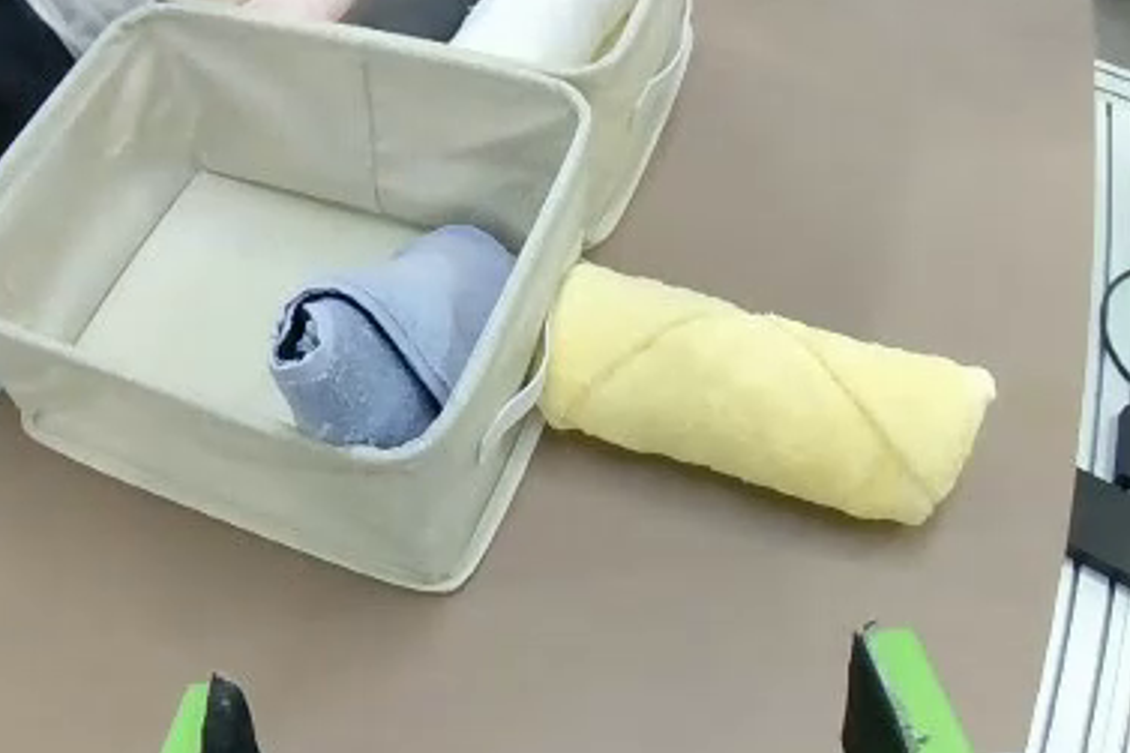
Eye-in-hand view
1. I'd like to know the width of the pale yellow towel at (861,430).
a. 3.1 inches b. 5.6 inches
a
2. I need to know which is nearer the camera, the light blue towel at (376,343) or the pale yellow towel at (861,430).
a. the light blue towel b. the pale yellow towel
a
